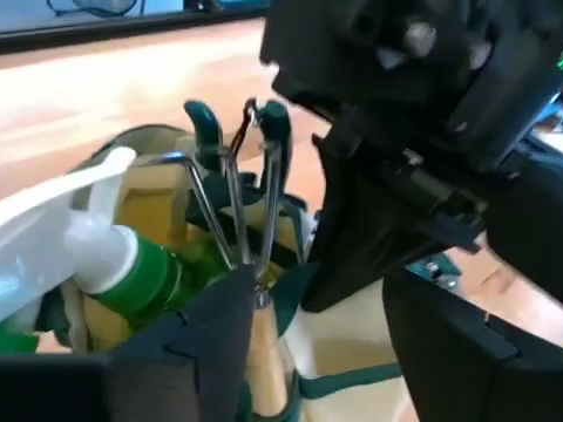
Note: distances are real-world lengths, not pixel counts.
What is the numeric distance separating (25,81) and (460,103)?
0.470m

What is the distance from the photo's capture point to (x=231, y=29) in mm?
594

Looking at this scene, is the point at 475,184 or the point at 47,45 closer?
the point at 475,184

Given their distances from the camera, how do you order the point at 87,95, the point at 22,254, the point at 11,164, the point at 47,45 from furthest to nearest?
the point at 47,45
the point at 87,95
the point at 11,164
the point at 22,254

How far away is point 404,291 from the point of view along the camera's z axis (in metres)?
0.090

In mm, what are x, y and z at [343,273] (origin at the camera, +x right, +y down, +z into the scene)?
(27, 28, 168)

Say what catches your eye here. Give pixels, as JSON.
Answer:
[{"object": "wooden-handled fork", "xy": [238, 211]}, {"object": "green spray bottle", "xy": [133, 276]}]

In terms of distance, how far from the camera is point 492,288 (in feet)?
1.121

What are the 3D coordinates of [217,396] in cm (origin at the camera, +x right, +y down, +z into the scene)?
(-1.2, 3.5, 7.0)

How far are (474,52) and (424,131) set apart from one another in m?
0.032

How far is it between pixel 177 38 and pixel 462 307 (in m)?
0.573

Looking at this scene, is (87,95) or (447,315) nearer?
(447,315)

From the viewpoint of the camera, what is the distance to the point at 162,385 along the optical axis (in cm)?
4.6

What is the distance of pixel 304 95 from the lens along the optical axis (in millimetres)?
191

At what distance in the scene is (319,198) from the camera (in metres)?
0.379

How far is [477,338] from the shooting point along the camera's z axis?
6.4 cm

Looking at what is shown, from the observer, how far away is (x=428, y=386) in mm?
79

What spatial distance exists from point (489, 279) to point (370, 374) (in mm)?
229
